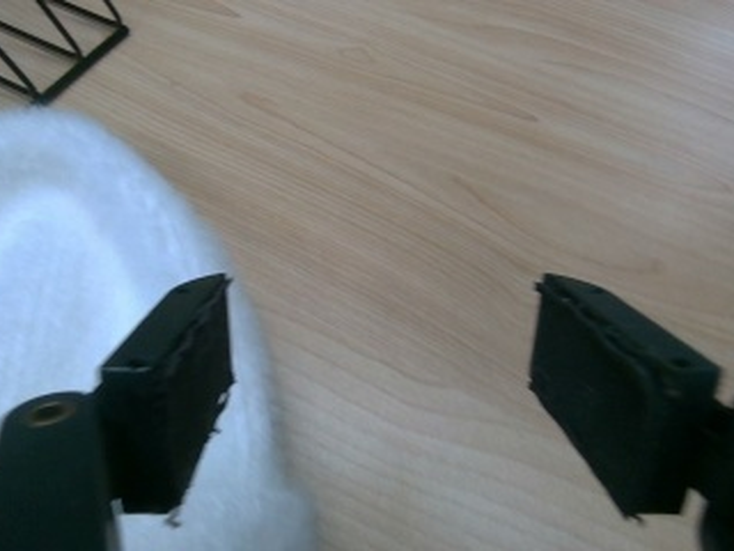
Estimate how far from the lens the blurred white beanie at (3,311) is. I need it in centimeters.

17.2 cm

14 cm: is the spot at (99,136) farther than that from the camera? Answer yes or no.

Yes

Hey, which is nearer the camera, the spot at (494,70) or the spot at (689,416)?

The spot at (689,416)

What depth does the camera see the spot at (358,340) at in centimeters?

19.6 cm

